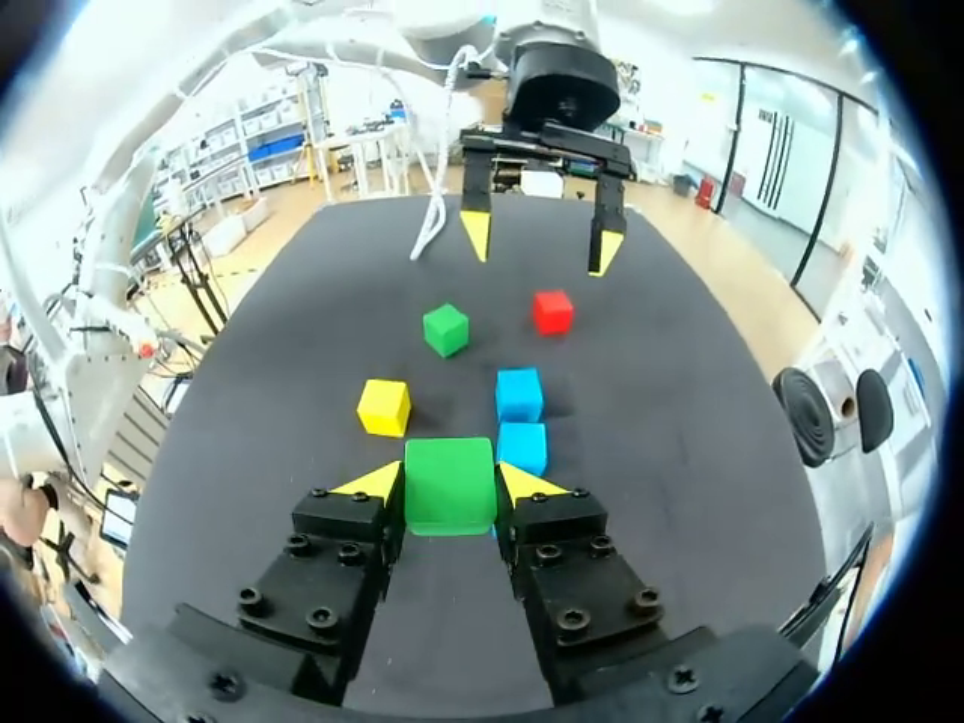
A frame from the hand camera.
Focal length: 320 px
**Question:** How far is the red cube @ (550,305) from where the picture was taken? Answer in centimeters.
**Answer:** 29.2 cm

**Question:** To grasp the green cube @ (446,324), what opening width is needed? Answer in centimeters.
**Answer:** 3.9 cm

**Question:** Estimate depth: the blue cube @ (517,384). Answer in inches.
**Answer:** 9.0 in

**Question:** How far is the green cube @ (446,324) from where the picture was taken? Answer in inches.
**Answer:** 10.8 in

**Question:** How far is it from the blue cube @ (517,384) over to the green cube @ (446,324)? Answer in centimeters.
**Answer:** 8.4 cm

